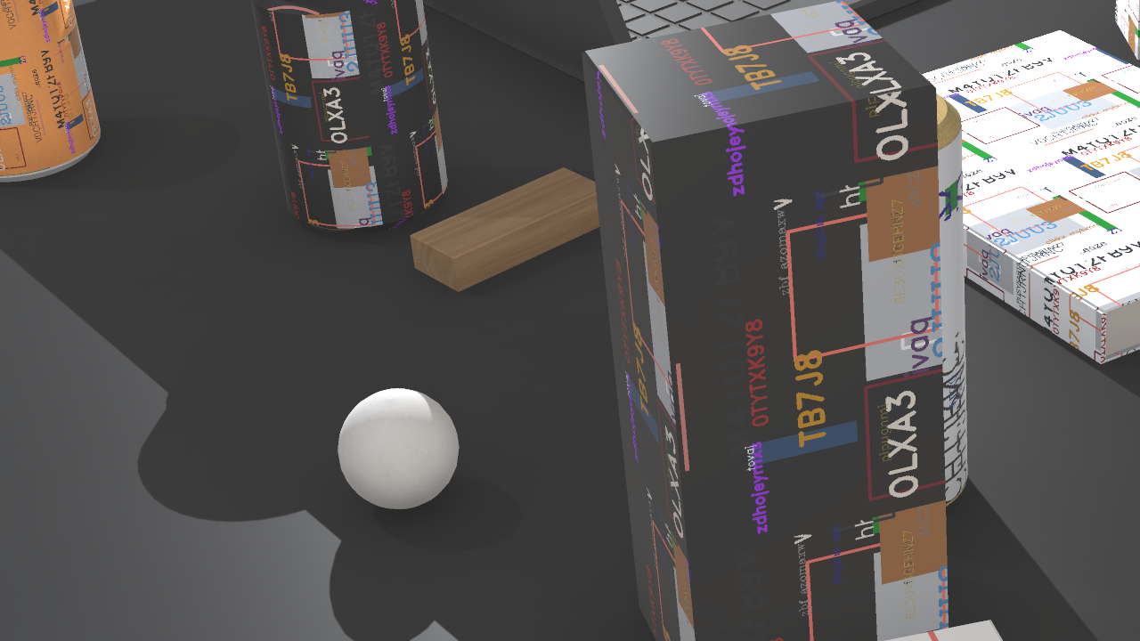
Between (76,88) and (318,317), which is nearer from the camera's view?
(318,317)

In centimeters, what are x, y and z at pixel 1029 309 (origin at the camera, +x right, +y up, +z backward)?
(16.6, 0.4, -83.6)

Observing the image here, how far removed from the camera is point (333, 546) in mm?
755

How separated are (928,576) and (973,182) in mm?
275

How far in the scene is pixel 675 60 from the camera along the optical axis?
60.6 cm

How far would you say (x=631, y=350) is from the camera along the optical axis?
0.64 m

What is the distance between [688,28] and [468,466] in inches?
13.66

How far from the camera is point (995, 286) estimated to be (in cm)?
85.2

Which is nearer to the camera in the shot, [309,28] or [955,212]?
[955,212]

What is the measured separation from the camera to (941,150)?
67.3cm

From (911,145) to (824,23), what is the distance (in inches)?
2.07

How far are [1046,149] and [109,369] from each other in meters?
0.37

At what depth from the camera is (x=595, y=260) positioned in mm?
909

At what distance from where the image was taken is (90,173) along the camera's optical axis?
1026 mm

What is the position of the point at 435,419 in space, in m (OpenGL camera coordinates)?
(-0.044, -0.032, -0.754)

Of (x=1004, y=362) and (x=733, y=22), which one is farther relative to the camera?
(x=1004, y=362)

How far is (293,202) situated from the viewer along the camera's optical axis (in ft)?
3.12
